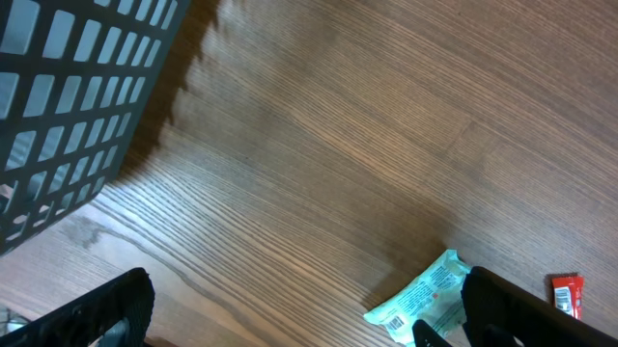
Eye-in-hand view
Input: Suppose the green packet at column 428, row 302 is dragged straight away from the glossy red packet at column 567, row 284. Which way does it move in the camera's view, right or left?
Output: left
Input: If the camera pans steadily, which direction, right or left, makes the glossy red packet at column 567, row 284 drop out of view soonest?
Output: left
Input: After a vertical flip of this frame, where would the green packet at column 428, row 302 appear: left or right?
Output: right
